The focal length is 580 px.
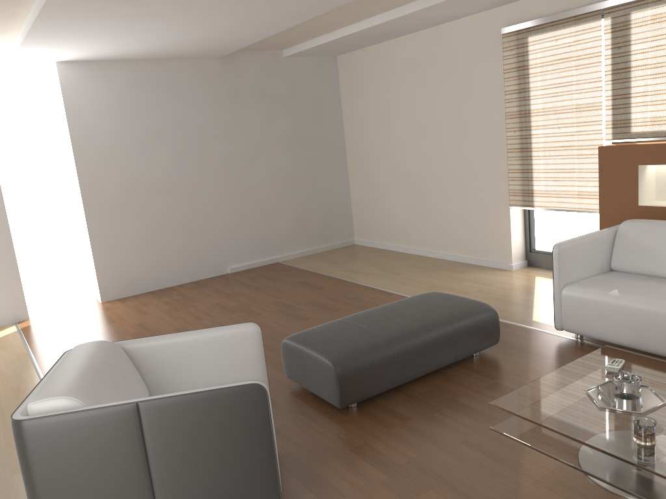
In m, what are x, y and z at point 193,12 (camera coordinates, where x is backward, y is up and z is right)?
(-4.29, 1.76, -1.04)

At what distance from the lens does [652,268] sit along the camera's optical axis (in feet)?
12.7

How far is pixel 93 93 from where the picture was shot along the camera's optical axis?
235 inches

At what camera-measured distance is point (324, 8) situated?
4.63m

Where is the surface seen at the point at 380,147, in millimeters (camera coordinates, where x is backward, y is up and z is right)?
(-7157, 1271, 585)

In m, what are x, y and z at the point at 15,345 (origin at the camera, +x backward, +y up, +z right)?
(-5.04, -0.84, -2.77)

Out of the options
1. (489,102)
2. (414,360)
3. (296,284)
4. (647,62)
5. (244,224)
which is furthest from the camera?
(244,224)

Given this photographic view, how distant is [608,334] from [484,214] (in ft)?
8.30

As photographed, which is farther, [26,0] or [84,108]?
[84,108]

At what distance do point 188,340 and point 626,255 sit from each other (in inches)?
119

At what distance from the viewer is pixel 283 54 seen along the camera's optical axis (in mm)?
7092

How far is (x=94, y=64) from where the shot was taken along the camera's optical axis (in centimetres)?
594

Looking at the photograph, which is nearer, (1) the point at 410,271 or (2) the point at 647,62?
(2) the point at 647,62

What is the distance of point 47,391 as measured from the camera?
2.13 meters

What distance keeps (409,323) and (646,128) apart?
2541 mm

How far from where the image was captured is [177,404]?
2.08m

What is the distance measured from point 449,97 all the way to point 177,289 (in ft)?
11.9

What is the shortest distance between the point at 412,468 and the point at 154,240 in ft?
15.3

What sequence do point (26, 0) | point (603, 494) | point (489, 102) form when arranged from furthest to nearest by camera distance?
point (489, 102)
point (26, 0)
point (603, 494)

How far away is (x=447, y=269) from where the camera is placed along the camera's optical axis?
6.10 m

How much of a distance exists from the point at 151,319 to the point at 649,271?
4139mm

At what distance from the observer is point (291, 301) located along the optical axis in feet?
18.1

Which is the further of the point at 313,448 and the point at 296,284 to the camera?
the point at 296,284
